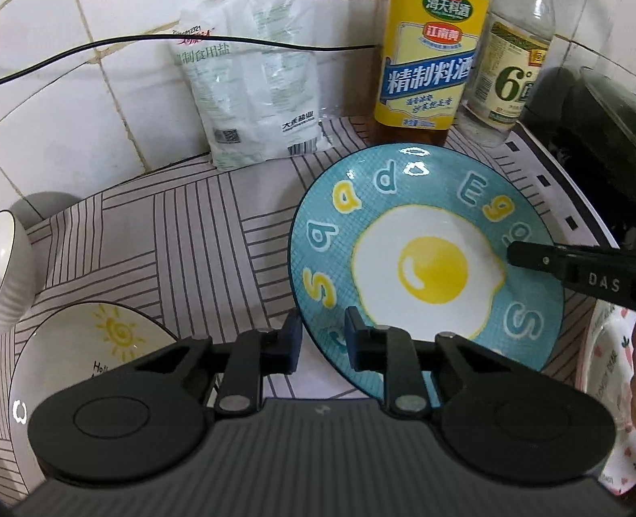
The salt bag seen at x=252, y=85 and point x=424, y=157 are 14.1 cm apart.
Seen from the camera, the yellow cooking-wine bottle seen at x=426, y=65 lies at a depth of 17.6 cm.
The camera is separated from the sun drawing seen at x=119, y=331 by 15.8 cm.
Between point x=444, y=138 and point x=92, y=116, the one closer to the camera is point x=92, y=116.
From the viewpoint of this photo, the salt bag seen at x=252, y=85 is 17.4 cm away.
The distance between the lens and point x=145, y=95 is 19.0 cm.
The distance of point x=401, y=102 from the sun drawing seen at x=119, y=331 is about 26.0 cm.
